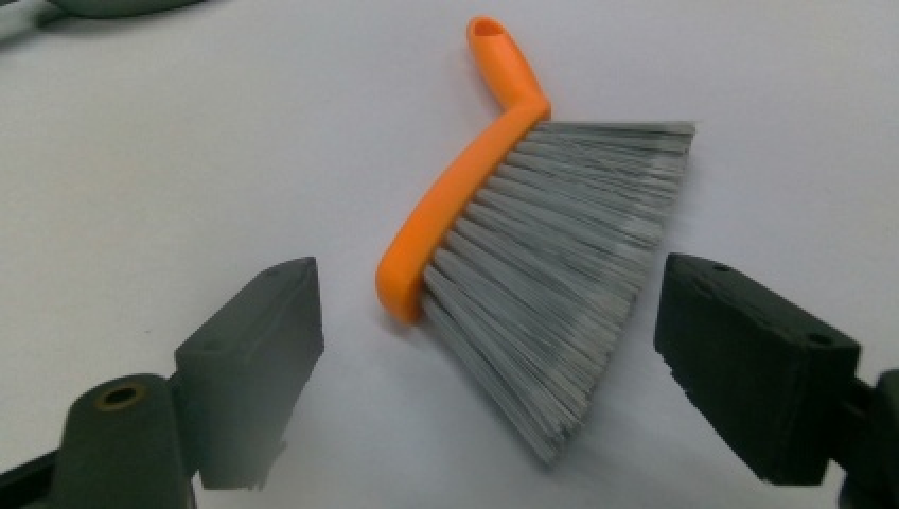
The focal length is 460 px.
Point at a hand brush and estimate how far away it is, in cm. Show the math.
Pixel: (520, 255)
Edge pixels: (420, 204), (639, 285)
Apparent span = √((639 − 420)² + (285 − 204)²) = 233 px
Real span ≈ 7.6 cm
Distance = focal length × real span / apparent span = 460 × 7.6 / 233 = 15.0 cm
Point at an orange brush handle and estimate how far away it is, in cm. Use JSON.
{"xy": [507, 73], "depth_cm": 22.5}
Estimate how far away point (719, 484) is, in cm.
11.5
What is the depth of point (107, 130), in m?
0.246
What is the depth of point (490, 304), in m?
0.138
